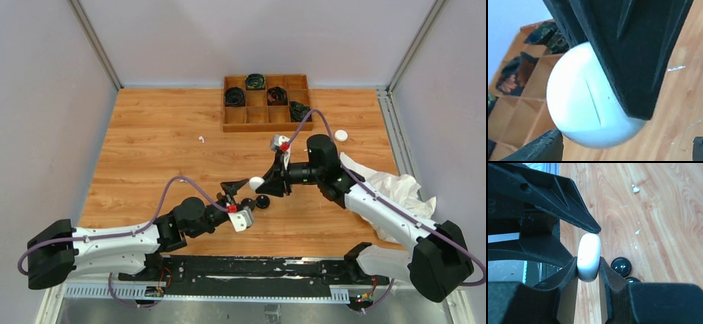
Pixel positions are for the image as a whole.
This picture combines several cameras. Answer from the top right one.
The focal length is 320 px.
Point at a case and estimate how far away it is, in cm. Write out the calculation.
Position in the image: (590, 106)
Edge pixels: (557, 62), (616, 145)
Apparent size = sqrt((616 - 557)**2 + (145 - 62)**2) = 102 px
Physical size ~ 4.5 cm
Depth = focal length * physical size / apparent size = 320 * 4.5 / 102 = 14.1 cm
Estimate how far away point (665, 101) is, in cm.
39.7
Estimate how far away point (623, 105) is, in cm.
13.3
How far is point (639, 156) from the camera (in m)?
0.382
